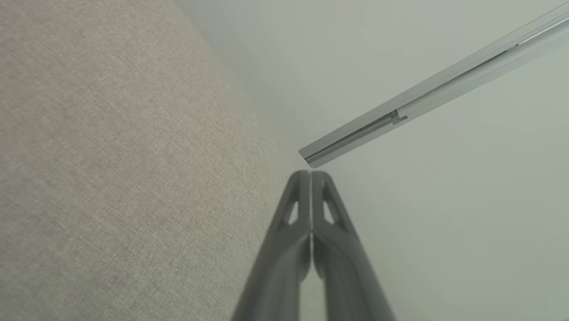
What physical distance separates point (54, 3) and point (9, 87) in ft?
0.27

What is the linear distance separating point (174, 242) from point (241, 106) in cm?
18.1

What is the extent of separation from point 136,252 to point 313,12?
0.52 metres

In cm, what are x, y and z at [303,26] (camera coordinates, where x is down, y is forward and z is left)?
(-24.8, 60.1, -3.5)

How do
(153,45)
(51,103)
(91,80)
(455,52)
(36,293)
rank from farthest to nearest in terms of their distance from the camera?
(455,52) → (153,45) → (91,80) → (51,103) → (36,293)

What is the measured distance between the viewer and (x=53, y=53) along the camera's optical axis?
208mm

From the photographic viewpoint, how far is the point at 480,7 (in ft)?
1.71

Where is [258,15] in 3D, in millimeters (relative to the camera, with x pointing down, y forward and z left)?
(-268, 607, 49)

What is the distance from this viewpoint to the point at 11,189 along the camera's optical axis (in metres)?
0.16

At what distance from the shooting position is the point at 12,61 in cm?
18.5

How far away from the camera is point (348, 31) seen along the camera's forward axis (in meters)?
0.59

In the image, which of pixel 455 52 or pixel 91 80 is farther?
pixel 455 52

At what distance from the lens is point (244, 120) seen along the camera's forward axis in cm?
35.3

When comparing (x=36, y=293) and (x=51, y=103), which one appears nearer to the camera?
(x=36, y=293)

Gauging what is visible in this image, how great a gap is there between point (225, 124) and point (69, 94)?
137 mm

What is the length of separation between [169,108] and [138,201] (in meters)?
0.09

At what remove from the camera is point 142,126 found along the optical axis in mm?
237

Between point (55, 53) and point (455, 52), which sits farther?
point (455, 52)

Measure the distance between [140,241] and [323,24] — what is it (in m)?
0.51

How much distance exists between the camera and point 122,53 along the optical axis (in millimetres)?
254

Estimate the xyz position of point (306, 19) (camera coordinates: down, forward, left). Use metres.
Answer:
(-0.259, 0.593, -0.040)

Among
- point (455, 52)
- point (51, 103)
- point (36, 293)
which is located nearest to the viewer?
point (36, 293)

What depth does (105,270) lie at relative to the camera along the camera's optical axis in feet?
0.59
